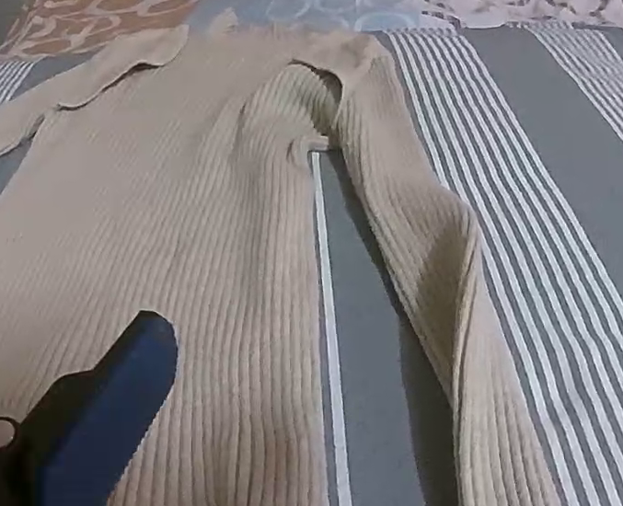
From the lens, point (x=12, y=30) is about 51.9 inches away.
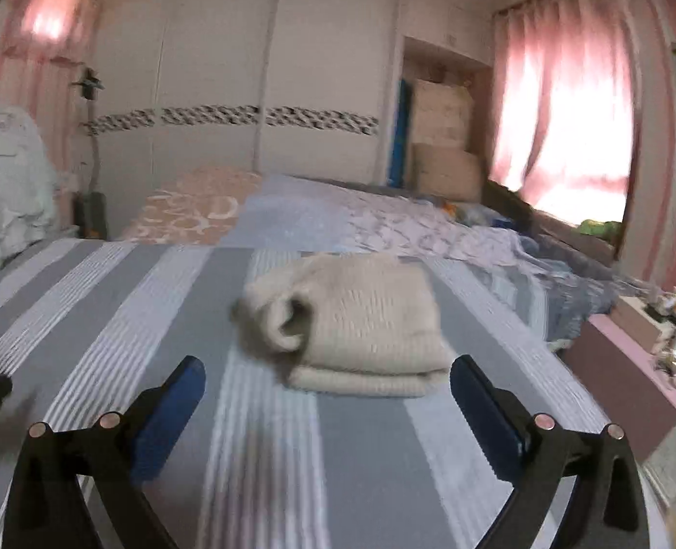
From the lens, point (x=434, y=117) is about 92.7 inches away.
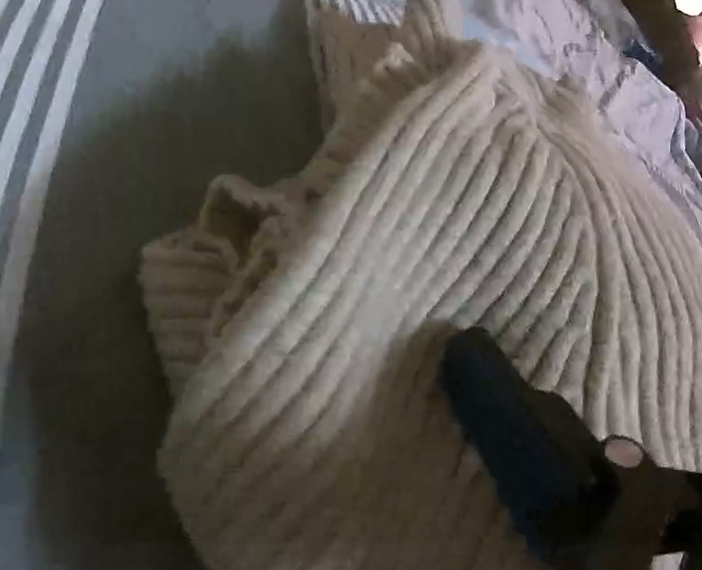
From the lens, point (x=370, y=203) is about 4.9 inches away.
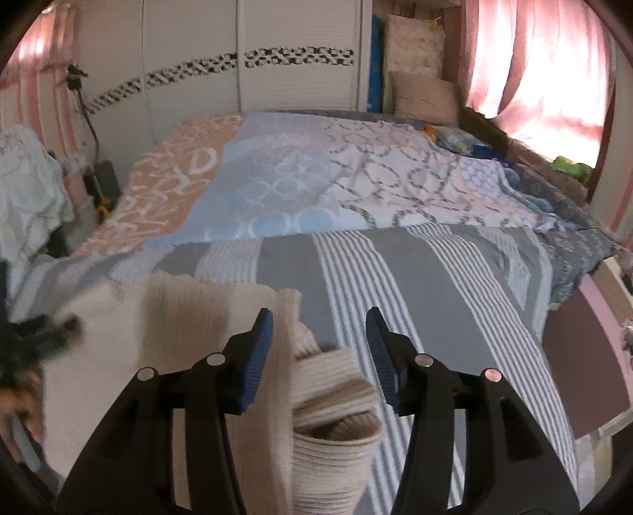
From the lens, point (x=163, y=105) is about 64.0 inches away.
